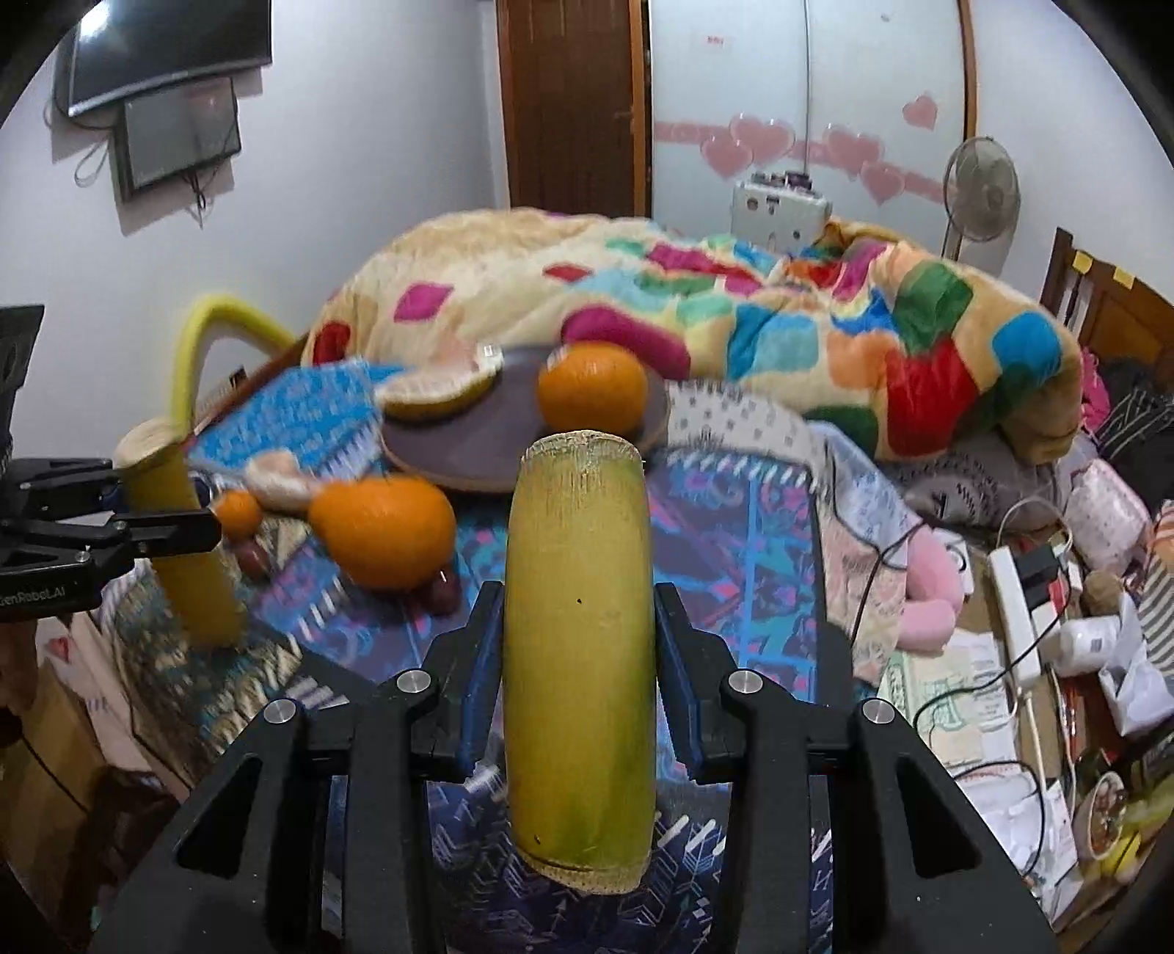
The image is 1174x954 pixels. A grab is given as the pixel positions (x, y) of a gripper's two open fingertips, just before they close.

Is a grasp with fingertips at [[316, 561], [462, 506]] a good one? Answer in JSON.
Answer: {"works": true}

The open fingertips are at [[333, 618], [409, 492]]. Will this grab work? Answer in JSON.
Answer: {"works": true}

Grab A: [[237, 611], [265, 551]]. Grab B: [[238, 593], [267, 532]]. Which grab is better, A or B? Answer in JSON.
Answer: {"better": "B", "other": "blocked"}

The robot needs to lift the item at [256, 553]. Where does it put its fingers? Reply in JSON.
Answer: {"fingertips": [[243, 588], [265, 536]]}

